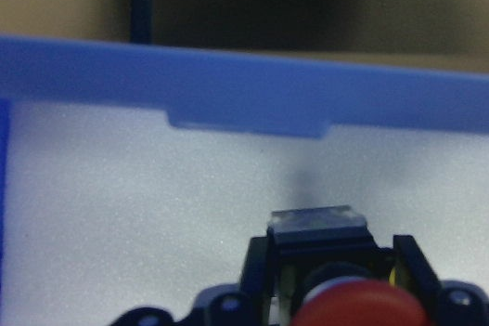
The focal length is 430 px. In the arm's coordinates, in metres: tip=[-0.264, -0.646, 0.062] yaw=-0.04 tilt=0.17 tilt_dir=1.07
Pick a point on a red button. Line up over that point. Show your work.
Red button: at (356, 302)
Spot straight below the gripper: (330, 260)
Gap right in the image ≈ 0.001 m
Gap up in the image ≈ 0.002 m
Image right, in the arm's axes = (cos(yaw), sin(yaw)) = (cos(-0.04), sin(-0.04)) = (0.999, -0.040)
Image up, in the arm's axes = (-sin(yaw), cos(yaw)) = (0.040, 0.999)
Move = gap right × image right + gap up × image up = 0.001 × (0.999, -0.040) + 0.002 × (0.040, 0.999) = (0.001, 0.002) m
Target = tip + move = (-0.264, -0.646) + (0.001, 0.002) = (-0.263, -0.644) m
Distance to move = √(0.001² + 0.002²) = 0.002 m
Lined up to begin with (within 0.02 m)? 0.002 < 0.02, so yes
